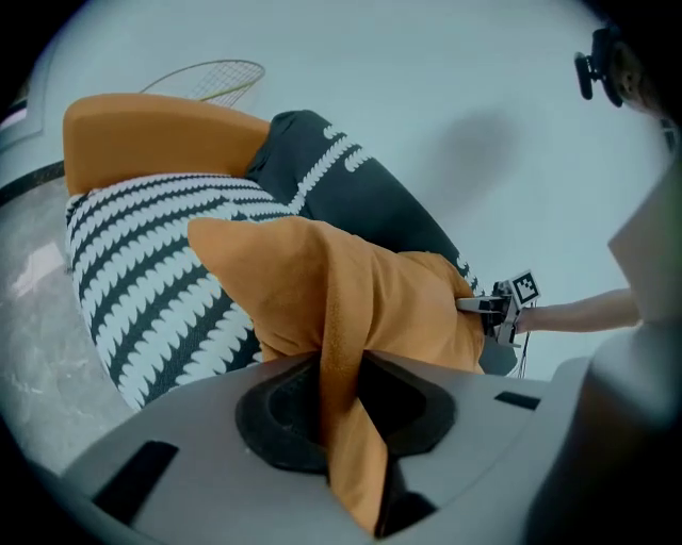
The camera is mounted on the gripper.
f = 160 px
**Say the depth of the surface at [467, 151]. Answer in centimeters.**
Roughly 35.9 centimeters

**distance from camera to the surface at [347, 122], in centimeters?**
Roughly 43.2 centimeters

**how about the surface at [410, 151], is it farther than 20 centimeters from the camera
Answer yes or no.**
Yes

